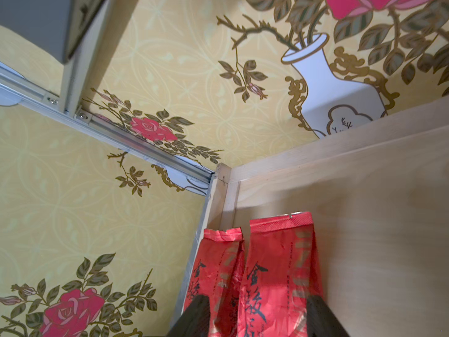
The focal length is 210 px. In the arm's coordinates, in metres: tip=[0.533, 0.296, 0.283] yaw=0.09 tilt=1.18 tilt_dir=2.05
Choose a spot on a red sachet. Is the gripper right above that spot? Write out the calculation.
Red sachet: at (281, 274)
Spot straight below the gripper: (302, 311)
Gap right in the picture ≈ -0.010 m
Gap up in the picture ≈ 0.020 m
Picture right, in the arm's axes = (cos(yaw), sin(yaw)) = (cos(0.09), sin(0.09)) = (0.996, 0.090)
Picture up, in the arm's axes = (-sin(yaw), cos(yaw)) = (-0.090, 0.996)
Move = gap right × picture right + gap up × picture up = -0.010 × (0.996, 0.090) + 0.020 × (-0.090, 0.996) = (-0.012, 0.019) m
Goal = tip + move = (0.533, 0.296) + (-0.012, 0.019) = (0.521, 0.315) m
Length of the move = √((-0.012)² + 0.019²) = 0.022 m
Lined up (within 0.02 m)? 0.022 ≥ 0.02, so no
